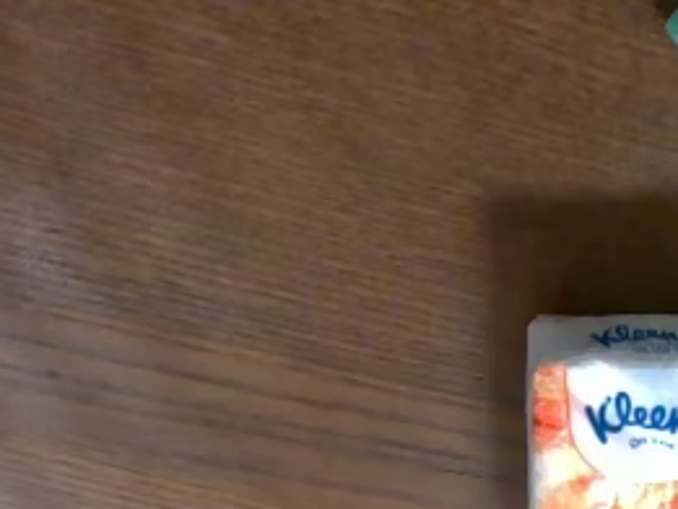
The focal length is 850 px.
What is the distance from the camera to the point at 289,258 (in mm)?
182

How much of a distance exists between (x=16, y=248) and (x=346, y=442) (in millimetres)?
82

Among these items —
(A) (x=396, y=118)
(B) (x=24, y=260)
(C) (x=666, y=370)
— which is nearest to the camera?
(C) (x=666, y=370)

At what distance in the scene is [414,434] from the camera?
0.190m

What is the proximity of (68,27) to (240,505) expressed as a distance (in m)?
0.110

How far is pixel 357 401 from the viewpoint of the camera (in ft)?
0.622

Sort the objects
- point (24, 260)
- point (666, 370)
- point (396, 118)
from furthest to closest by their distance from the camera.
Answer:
point (24, 260) → point (396, 118) → point (666, 370)

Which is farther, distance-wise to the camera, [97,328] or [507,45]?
[97,328]

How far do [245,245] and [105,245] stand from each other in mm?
30

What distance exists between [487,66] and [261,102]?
0.148 ft

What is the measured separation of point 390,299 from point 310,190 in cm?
2.8

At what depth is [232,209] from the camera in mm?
182

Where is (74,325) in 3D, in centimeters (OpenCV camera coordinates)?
(-5.7, 1.6, 19.7)

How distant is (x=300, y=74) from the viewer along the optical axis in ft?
0.560

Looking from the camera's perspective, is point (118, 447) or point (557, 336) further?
point (118, 447)

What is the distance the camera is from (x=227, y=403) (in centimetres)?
19.6

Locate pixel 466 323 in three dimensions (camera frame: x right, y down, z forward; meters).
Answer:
(0.028, 0.015, 0.179)

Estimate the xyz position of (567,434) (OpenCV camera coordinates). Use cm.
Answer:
(4.3, 3.4, 15.1)

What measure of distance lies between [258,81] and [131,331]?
2.46 inches

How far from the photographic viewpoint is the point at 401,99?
0.168m

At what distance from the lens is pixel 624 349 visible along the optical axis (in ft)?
0.491

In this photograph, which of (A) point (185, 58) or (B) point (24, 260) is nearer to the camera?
(A) point (185, 58)

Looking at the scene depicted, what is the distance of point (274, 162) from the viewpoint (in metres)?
0.177
